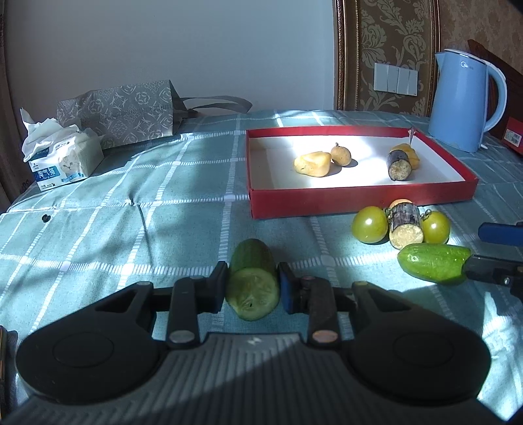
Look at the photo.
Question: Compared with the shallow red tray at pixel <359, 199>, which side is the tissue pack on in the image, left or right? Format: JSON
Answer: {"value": "left"}

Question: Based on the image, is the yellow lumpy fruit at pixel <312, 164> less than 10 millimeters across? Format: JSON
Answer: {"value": false}

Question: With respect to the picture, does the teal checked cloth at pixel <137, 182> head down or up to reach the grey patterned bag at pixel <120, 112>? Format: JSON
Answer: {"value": "up"}

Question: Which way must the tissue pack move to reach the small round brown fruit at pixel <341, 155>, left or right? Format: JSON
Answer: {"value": "right"}

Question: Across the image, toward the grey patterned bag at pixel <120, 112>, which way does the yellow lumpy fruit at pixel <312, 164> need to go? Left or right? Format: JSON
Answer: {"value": "left"}

